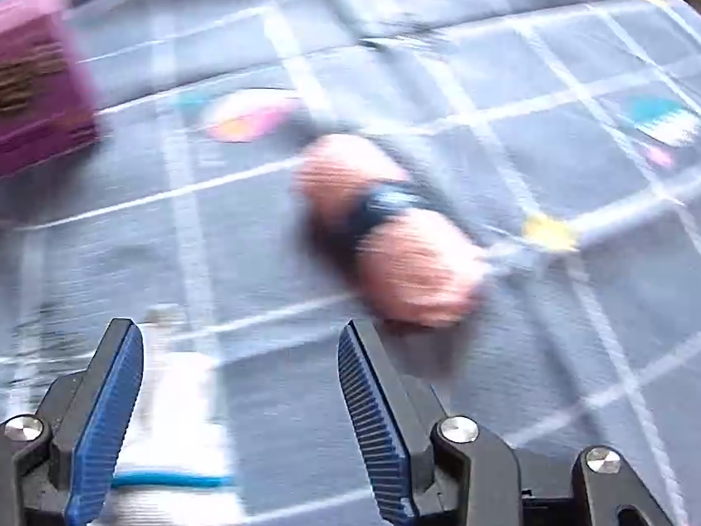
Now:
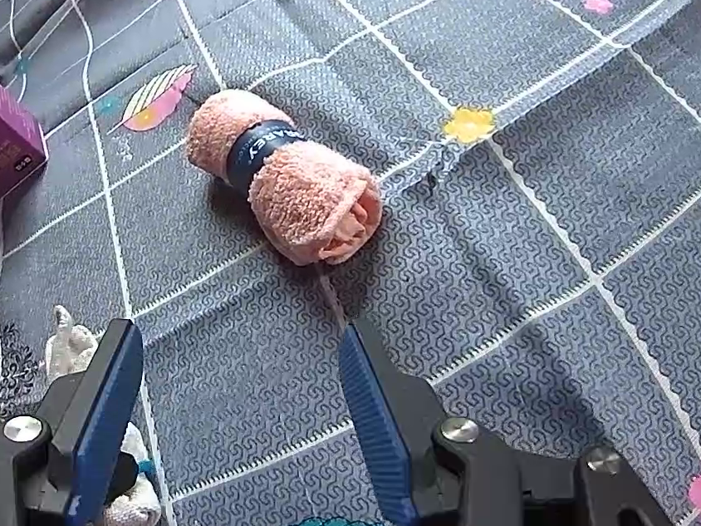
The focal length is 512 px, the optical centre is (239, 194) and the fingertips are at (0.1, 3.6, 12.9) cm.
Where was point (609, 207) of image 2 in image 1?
[646, 328]
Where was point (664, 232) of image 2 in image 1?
[682, 358]
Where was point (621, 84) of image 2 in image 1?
[669, 232]
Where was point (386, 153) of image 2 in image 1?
[478, 236]
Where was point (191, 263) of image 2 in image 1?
[280, 290]
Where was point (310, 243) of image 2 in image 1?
[422, 305]
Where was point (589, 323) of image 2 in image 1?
[622, 416]
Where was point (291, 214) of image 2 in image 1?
[409, 275]
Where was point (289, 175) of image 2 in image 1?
[414, 239]
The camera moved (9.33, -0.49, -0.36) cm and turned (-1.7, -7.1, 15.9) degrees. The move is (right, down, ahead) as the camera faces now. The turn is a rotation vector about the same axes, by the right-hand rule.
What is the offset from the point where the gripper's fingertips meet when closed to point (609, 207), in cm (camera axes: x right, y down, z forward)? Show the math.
In image 1: (646, 328)
Lens distortion: too large to triangulate
Depth by eye ≈ 17.9 cm
Right of the camera ≈ 16.0 cm
Down from the camera ≈ 0.6 cm
Offset = (right, down, depth) - fingertips = (16.0, 0.6, 17.9) - (0.1, 3.6, 12.9) = (15.9, -3.0, 5.0) cm
Between the fingers? no
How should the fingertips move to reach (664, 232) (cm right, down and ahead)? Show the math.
In image 1: (682, 358)
Lens distortion: too large to triangulate
Depth by eye ≈ 15.9 cm
Right of the camera ≈ 17.9 cm
Down from the camera ≈ 1.6 cm
Offset = (right, down, depth) - fingertips = (17.9, 1.6, 15.9) - (0.1, 3.6, 12.9) = (17.8, -2.0, 3.0) cm
Between the fingers? no
